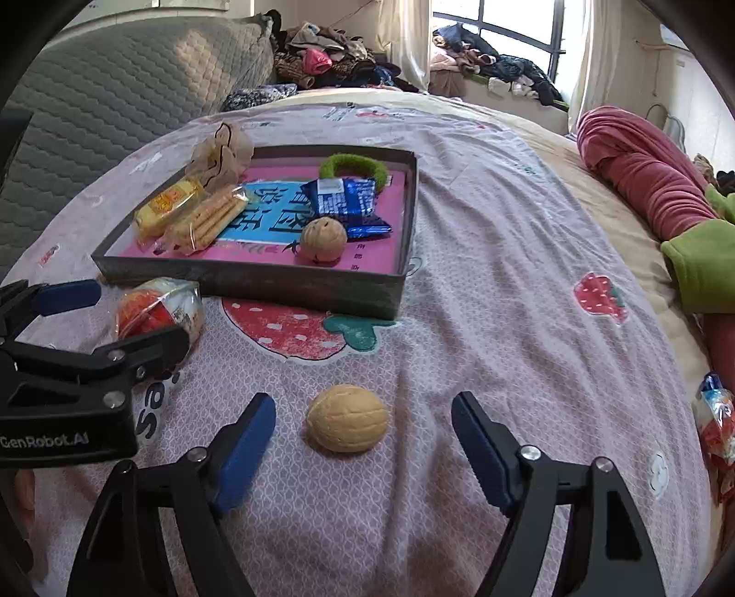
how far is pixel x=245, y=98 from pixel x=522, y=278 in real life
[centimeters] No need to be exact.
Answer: 124 cm
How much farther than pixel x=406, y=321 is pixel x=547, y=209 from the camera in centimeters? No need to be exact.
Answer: 11 cm
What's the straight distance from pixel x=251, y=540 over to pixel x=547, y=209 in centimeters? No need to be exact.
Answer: 41 cm
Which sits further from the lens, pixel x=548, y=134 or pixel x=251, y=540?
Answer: pixel x=548, y=134
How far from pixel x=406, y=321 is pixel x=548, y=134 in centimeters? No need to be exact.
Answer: 128 cm
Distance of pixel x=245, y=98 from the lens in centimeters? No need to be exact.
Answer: 81 cm
